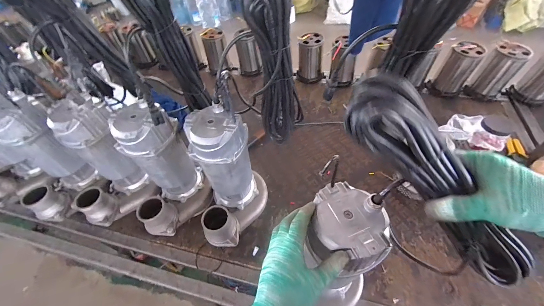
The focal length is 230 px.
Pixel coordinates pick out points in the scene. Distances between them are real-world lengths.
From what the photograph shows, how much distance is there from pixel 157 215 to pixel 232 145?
0.990ft

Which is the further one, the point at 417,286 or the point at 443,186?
the point at 417,286

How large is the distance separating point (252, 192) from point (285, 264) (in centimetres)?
41.3

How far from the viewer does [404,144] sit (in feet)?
0.825

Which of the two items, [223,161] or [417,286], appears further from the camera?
[417,286]

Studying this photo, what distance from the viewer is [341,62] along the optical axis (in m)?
1.112

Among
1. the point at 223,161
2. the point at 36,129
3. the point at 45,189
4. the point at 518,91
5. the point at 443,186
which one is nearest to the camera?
the point at 443,186

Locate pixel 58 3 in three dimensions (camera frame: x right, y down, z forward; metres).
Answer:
(-0.413, -0.288, 0.446)

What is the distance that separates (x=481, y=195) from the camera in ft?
0.811

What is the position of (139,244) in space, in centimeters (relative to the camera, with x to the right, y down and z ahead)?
(-41.9, 29.0, 72.9)

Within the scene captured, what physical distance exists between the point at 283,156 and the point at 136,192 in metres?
0.519

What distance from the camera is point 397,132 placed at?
0.809 ft

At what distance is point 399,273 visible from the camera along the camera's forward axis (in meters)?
0.638

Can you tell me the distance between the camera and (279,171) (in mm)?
892

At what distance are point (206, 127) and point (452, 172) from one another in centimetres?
42.1

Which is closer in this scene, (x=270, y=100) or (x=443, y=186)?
(x=443, y=186)

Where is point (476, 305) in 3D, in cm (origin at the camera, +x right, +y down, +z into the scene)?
(52.2, 38.9, 59.0)

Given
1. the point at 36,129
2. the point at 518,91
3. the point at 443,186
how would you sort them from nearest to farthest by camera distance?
the point at 443,186, the point at 36,129, the point at 518,91

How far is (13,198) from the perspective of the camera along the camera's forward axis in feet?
2.584

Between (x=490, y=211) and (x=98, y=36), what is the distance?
75.7 centimetres

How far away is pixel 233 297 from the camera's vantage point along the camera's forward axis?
0.641 metres

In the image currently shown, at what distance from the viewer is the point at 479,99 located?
103.7 cm

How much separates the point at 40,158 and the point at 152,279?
0.476 meters
